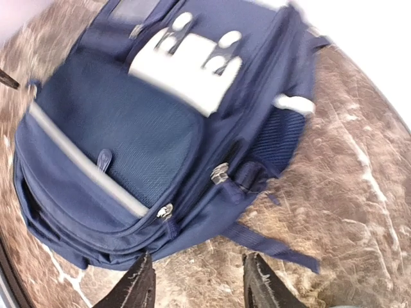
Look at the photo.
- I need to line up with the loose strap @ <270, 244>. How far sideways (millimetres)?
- 88 mm to the right
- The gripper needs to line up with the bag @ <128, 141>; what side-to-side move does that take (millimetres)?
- 66 mm to the left
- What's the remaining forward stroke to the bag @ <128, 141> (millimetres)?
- around 117 mm
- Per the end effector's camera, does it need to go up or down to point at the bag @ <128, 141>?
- up
